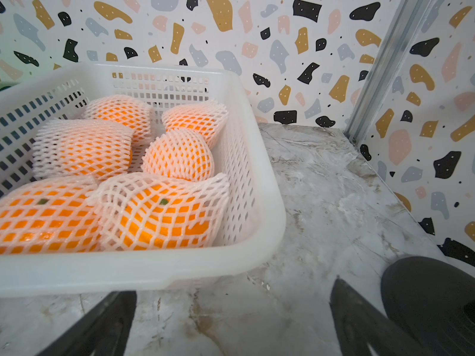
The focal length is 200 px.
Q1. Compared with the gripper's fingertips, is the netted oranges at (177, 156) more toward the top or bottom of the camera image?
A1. top

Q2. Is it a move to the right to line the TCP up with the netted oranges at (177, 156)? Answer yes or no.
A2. no

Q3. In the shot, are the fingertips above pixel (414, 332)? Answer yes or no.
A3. yes

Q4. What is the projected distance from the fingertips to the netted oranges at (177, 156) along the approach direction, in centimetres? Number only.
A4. 14.8

